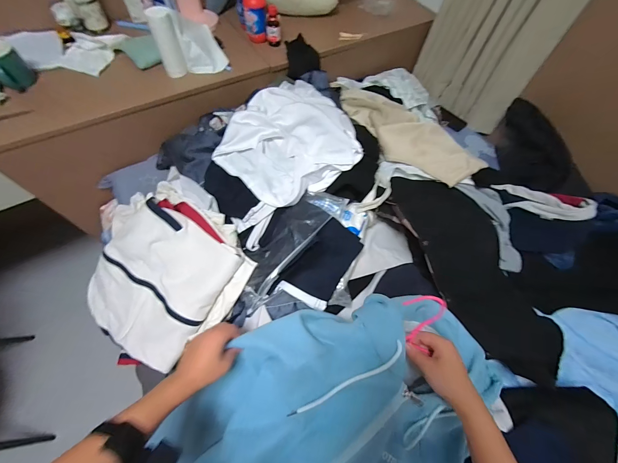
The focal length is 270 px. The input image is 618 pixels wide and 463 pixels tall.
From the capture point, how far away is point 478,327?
2.275ft

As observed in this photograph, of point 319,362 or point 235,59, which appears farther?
point 235,59

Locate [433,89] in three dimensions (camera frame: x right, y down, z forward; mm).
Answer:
(551, -630, 1187)

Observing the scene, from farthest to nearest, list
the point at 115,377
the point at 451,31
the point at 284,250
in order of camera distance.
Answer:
1. the point at 115,377
2. the point at 451,31
3. the point at 284,250

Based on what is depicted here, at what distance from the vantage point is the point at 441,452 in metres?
0.48

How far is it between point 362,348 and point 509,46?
44.68 inches

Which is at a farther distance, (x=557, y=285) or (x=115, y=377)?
(x=115, y=377)

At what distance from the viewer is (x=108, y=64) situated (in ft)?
2.74

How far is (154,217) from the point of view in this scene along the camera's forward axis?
596 mm

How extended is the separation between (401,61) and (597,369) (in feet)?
4.05

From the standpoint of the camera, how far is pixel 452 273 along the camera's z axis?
0.74 m

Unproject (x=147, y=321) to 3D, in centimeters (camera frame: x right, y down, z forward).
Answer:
(-35.6, 19.9, 59.3)

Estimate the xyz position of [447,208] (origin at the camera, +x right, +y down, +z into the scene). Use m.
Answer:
(0.373, -0.063, 0.722)

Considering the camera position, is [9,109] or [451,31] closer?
[9,109]

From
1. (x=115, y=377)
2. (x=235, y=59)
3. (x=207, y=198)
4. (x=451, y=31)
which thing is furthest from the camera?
(x=115, y=377)

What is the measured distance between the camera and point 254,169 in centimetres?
67.1

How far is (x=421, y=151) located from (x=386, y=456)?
2.273ft

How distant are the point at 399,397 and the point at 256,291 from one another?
0.32 meters

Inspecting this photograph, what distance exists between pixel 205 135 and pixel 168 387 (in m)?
0.61

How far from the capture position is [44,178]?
0.82 metres

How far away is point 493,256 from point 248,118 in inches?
29.53

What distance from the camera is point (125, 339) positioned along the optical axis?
618 mm

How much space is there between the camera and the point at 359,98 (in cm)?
87.0
